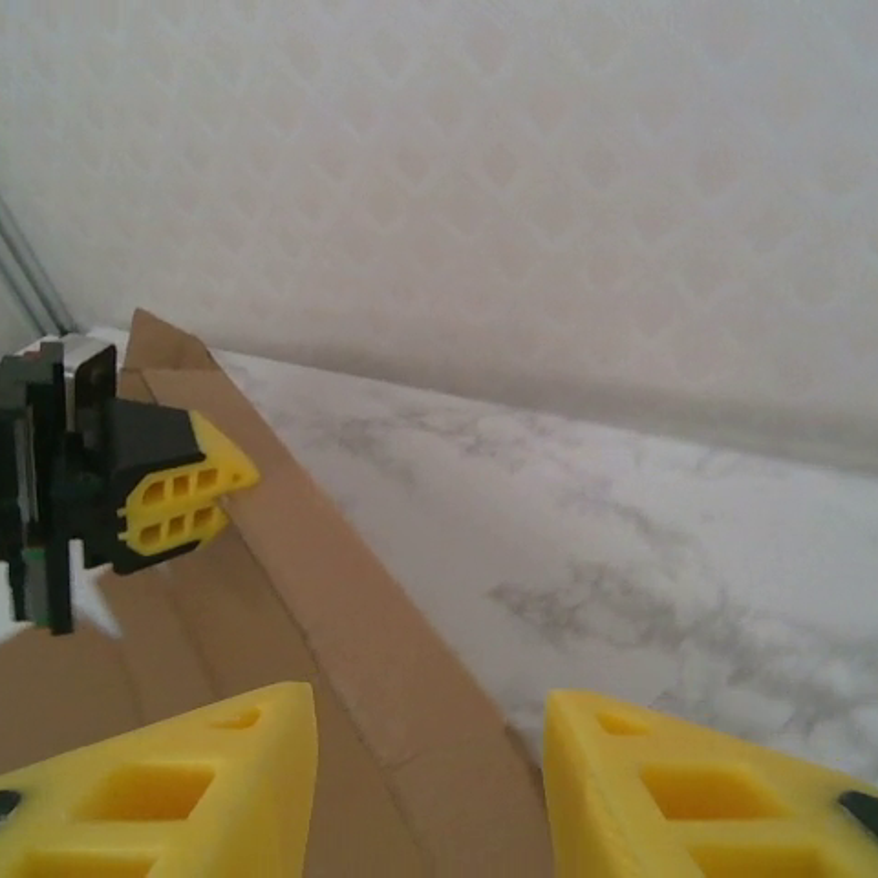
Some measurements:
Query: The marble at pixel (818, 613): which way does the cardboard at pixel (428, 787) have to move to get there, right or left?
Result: right
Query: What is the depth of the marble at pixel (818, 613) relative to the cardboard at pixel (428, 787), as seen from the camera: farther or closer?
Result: farther
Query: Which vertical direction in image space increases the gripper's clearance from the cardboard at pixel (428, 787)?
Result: up
